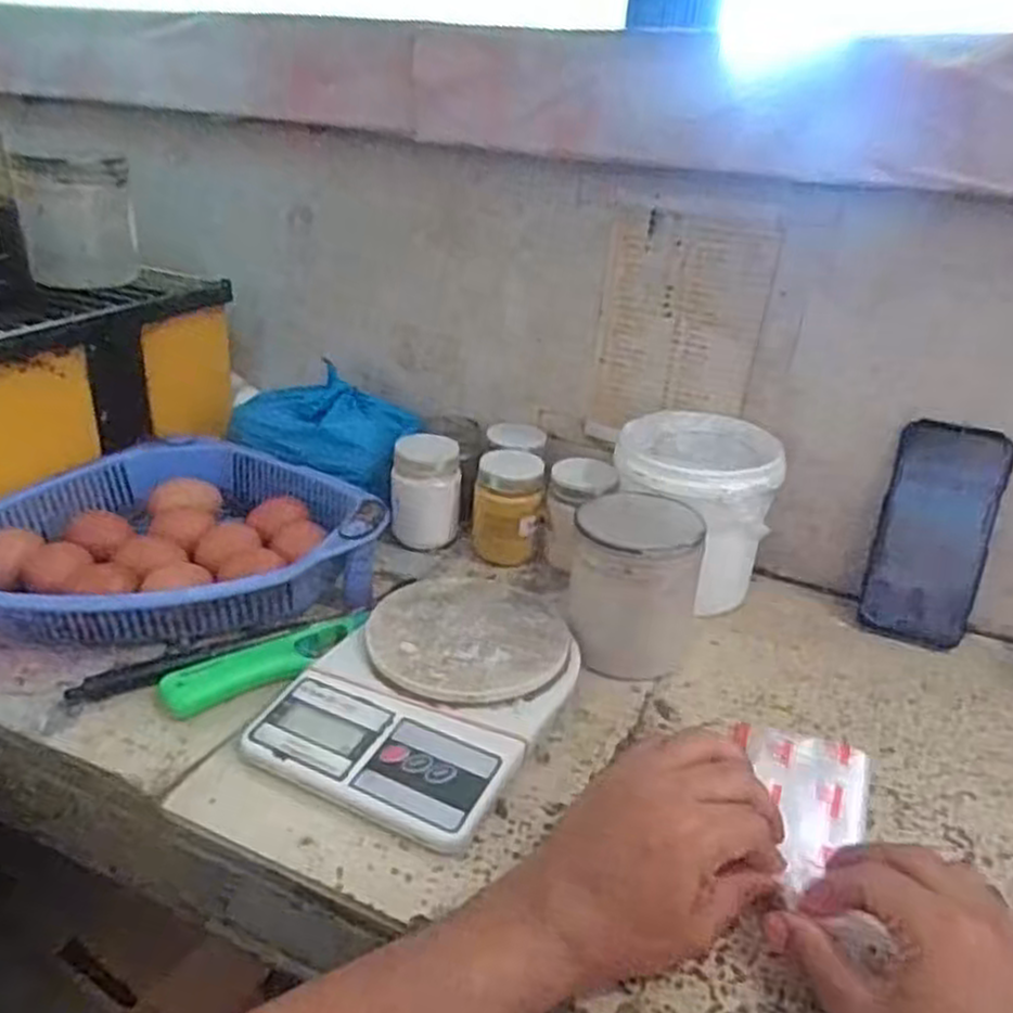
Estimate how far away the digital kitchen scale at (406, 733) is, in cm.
53.5
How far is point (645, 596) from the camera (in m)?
0.545
